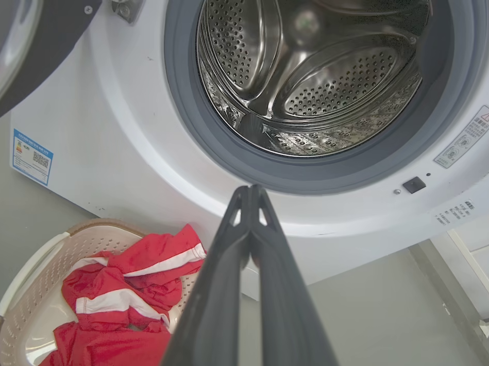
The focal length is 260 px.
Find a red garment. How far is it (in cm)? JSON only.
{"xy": [122, 289], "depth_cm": 38.5}
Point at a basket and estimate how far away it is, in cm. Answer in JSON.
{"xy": [32, 291], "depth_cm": 33.1}
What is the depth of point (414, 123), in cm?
31.4
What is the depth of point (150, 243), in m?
0.414
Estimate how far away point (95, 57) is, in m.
0.294
